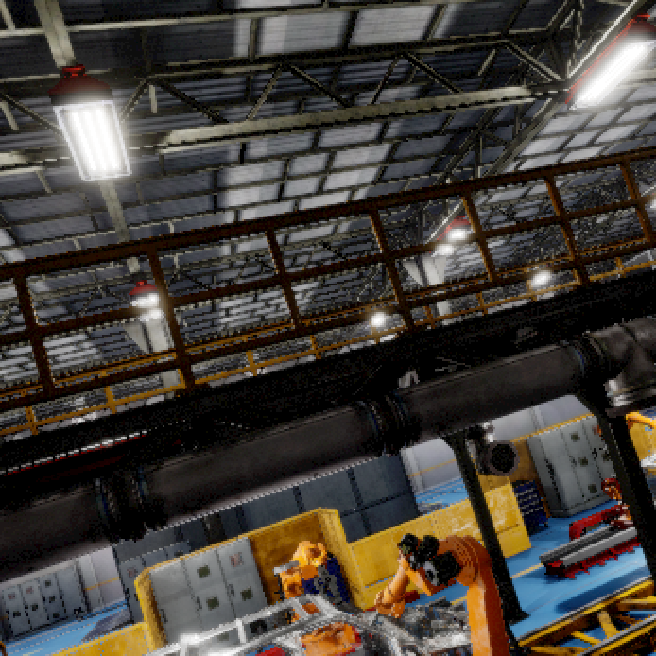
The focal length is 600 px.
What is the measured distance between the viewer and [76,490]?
4278 mm

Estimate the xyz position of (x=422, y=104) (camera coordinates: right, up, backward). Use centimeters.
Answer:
(154, 341, -974)

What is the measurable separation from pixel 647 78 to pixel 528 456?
923cm

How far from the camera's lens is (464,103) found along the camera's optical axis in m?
9.86

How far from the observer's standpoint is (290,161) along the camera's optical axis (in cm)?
1249

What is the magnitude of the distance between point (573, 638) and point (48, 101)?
10.3 meters

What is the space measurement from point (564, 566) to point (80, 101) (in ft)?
32.0

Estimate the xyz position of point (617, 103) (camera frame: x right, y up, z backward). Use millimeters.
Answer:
(6894, 5234, -14233)

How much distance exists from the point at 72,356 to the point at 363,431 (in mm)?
18890

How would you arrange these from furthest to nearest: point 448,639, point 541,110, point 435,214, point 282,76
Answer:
point 435,214 → point 541,110 → point 282,76 → point 448,639

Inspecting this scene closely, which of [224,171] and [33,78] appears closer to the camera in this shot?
[33,78]

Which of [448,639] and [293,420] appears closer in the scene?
[293,420]

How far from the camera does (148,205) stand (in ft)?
41.4

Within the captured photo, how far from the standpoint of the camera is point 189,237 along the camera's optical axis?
5.38m

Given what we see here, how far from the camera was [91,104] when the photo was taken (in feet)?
22.9

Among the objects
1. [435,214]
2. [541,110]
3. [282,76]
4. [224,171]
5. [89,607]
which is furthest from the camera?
[89,607]

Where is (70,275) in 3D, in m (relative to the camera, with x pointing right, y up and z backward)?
(-5.77, 1.09, -14.79)

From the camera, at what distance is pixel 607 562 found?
1004 centimetres

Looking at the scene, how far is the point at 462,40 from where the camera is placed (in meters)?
10.2

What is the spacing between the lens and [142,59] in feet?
29.1

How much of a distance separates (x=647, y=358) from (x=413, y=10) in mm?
6522

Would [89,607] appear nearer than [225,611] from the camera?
No

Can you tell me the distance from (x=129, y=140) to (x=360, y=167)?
6053 mm
